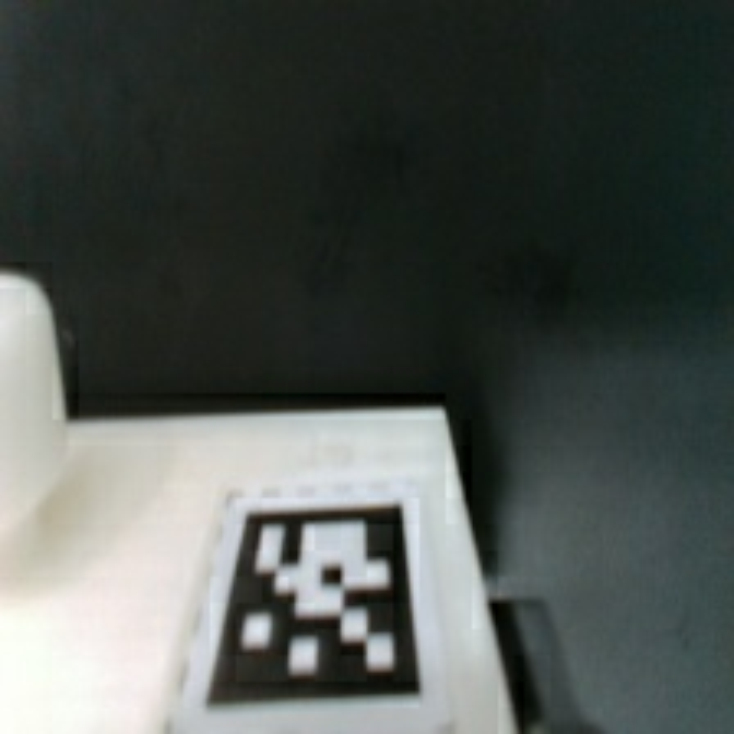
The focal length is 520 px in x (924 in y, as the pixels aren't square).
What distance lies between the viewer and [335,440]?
0.254ft

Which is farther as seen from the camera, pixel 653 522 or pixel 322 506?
pixel 653 522

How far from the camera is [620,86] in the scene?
0.245 ft

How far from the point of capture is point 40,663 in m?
0.050

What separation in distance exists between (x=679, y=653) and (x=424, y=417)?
2.23 inches

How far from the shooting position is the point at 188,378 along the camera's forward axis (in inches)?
3.27

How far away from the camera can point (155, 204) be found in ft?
0.253

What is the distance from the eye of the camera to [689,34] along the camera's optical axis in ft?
0.241

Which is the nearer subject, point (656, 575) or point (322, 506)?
point (322, 506)

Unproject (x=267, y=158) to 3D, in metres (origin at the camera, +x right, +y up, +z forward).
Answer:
(-0.015, 0.017, 0.076)

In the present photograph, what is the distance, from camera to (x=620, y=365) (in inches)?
3.29

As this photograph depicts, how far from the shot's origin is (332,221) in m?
0.078

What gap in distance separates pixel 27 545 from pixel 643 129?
0.088m

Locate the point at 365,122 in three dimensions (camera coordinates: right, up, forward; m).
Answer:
(-0.001, 0.020, 0.075)

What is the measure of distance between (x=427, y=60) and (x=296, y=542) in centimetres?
4.2

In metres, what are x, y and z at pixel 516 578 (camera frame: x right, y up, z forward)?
(0.025, -0.022, 0.092)

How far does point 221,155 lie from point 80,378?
3.1 centimetres

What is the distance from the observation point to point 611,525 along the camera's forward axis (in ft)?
0.295

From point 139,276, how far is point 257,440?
0.023 m
